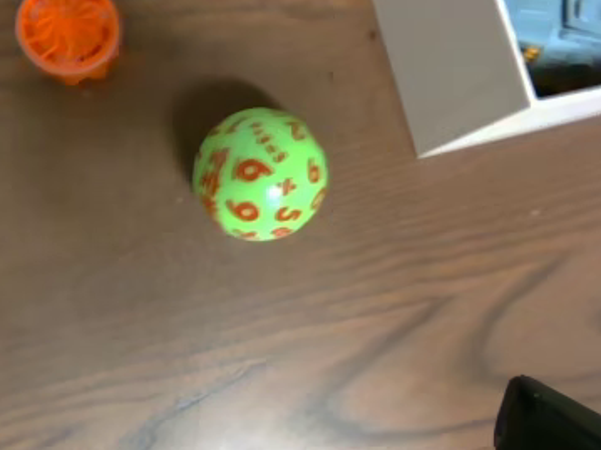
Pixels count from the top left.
> Suppose the frame gets spun around a half turn. Would the orange blob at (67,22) then be to the left or right of the glossy lime-green ball?
right
> Suppose the orange blob is moved to where the glossy lime-green ball now sits. Which way does it go in the image, left or right?
right
